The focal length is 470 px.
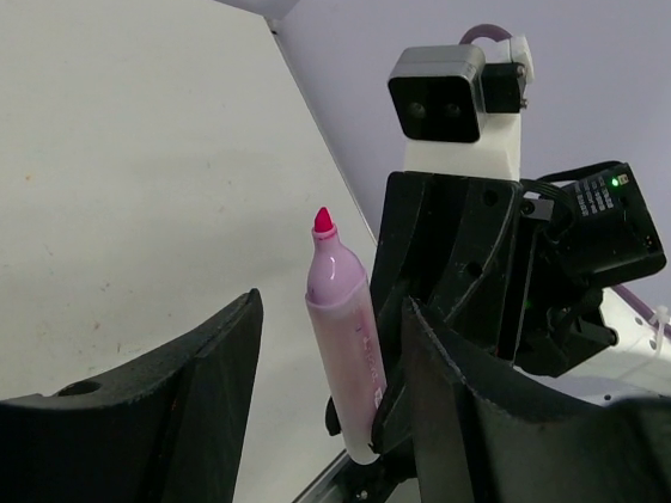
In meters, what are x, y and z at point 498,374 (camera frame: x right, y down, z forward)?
(0.030, 0.023, 0.085)

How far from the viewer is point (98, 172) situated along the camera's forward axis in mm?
489

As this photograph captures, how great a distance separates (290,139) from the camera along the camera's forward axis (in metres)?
0.771

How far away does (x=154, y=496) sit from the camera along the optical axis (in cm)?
7.2

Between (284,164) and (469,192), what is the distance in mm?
554

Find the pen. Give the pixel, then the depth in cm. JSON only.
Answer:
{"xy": [342, 343], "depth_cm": 14.6}

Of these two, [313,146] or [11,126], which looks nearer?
[11,126]

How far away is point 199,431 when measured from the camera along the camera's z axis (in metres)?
0.091

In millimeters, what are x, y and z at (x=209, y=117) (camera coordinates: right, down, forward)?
(-173, -185, 648)

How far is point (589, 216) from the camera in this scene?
0.840 feet

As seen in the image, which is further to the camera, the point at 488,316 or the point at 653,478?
the point at 488,316

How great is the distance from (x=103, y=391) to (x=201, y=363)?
2.1cm

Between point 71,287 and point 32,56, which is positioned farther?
point 32,56

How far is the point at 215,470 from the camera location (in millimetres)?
103

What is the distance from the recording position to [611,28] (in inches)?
25.08

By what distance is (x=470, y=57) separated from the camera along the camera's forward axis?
0.677ft

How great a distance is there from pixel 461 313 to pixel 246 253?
1.432 ft

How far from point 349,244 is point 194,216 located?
0.292 m
